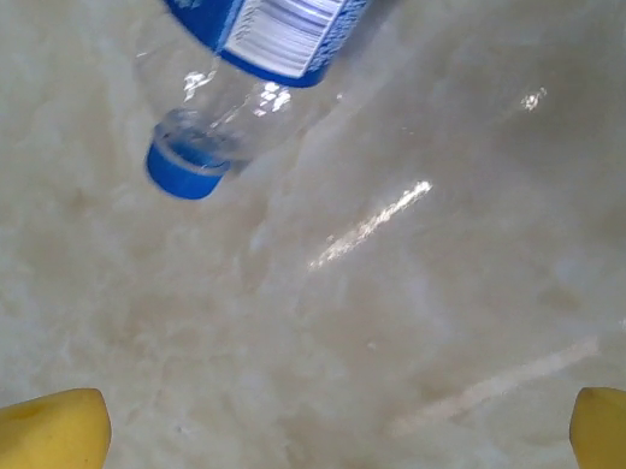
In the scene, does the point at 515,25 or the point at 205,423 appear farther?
the point at 205,423

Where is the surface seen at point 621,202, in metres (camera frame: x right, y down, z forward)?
(0.100, -0.010, 0.147)

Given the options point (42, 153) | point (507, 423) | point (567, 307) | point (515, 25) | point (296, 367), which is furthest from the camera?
point (42, 153)

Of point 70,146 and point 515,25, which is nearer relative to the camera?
point 515,25

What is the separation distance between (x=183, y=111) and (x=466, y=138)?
0.10 meters

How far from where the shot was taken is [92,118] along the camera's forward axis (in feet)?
0.80

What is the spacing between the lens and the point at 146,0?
20.4 cm

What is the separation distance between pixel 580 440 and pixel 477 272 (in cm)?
9.3

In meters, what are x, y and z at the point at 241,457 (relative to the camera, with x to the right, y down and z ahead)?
(-0.042, 0.132, 0.282)

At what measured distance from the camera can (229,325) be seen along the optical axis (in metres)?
0.25

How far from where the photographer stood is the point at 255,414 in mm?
262

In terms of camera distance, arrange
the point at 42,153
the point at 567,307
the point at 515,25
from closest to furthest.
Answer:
1. the point at 515,25
2. the point at 567,307
3. the point at 42,153

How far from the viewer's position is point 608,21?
0.438ft

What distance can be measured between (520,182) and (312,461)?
0.605 ft

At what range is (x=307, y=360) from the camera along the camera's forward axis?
0.761 ft

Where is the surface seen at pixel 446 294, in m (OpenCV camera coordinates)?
(0.053, 0.024, 0.186)

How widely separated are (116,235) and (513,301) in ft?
0.67

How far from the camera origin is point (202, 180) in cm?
18.6

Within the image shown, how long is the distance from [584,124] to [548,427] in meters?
0.12

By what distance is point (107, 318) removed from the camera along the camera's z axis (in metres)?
0.29

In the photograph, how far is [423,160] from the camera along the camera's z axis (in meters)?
0.17

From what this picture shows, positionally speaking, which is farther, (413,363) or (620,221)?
(413,363)

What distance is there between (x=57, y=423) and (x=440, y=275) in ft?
0.46
